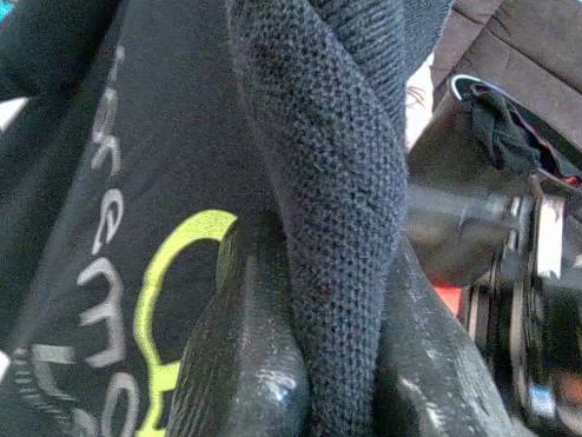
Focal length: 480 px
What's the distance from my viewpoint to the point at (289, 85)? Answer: Roughly 6.0 centimeters.
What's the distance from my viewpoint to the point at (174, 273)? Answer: Roughly 13.9 centimeters.
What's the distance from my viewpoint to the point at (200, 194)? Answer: Roughly 12.6 centimeters.
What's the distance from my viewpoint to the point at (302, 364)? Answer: Roughly 5.8 centimeters.
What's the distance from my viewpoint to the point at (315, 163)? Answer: Roughly 5.8 centimeters.
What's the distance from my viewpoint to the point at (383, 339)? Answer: Roughly 5.9 centimeters.
